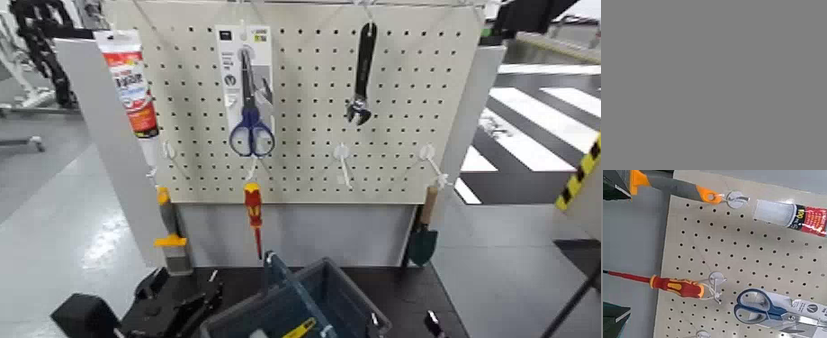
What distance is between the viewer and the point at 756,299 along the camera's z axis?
0.278 m

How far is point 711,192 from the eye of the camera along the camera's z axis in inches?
9.16

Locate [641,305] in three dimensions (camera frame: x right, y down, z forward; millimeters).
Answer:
(-209, 148, 416)

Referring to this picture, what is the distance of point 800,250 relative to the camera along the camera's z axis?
332mm

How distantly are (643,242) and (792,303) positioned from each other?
0.351 metres

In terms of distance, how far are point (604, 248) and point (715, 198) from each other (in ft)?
1.077

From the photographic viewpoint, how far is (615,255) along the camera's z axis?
0.379 meters

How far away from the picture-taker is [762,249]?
0.334 m

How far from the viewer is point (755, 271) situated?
34.7 centimetres

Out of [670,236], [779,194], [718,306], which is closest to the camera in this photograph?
[779,194]

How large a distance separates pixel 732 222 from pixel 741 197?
0.051m

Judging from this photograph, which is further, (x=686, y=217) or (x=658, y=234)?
(x=658, y=234)

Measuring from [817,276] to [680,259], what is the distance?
0.304 meters

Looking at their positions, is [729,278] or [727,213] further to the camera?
[729,278]

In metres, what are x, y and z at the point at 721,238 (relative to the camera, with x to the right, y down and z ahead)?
(0.014, -0.033, 0.331)

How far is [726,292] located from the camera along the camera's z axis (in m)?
0.363

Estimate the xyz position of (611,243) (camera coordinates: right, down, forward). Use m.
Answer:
(-0.266, -0.028, 0.371)

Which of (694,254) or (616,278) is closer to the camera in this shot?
(694,254)

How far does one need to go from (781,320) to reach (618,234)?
1.356ft

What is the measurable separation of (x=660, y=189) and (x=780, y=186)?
22.6cm

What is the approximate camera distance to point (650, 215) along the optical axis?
1.145ft

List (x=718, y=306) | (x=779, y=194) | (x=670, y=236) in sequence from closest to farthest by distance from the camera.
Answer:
1. (x=779, y=194)
2. (x=670, y=236)
3. (x=718, y=306)

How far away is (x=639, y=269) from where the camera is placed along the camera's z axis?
386 mm
